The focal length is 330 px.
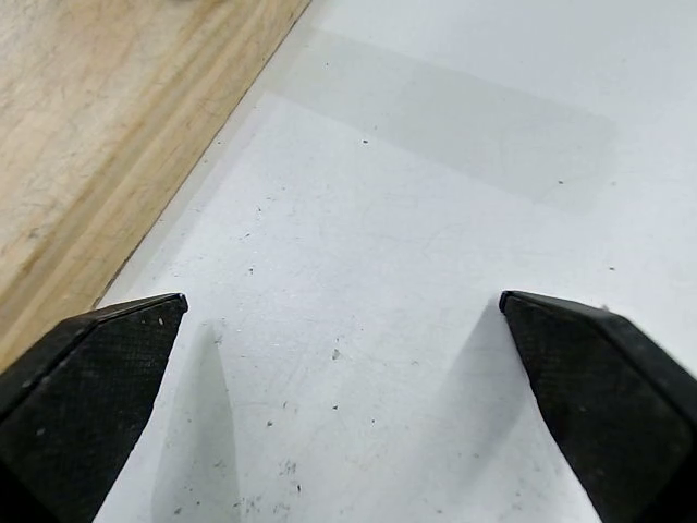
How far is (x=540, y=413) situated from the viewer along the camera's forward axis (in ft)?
0.260

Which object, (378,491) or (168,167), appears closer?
(378,491)

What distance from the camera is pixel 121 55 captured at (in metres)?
0.111

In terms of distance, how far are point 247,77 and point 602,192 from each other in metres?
0.146

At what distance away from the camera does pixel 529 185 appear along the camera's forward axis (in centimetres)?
11.4

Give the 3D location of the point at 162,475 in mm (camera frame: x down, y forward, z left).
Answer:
(54, 92, 51)

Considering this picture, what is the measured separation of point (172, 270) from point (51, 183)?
44 millimetres

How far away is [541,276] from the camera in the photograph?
10.5cm

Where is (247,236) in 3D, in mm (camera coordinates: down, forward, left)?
(-16, 117, 35)

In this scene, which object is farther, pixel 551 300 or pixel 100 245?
pixel 100 245

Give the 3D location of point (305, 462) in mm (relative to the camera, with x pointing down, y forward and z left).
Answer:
(48, 88, 11)

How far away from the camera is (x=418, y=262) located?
0.354 ft

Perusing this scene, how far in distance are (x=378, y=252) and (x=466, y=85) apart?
0.081 meters

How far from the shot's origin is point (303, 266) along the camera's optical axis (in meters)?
0.108

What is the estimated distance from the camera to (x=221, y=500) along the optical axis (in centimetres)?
8.8

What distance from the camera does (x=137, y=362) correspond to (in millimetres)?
77

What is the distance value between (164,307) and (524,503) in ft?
0.350

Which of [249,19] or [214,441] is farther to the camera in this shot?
[249,19]

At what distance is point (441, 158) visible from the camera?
12.2cm

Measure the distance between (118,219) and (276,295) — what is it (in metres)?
0.068

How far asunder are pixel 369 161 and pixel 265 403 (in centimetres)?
9.2
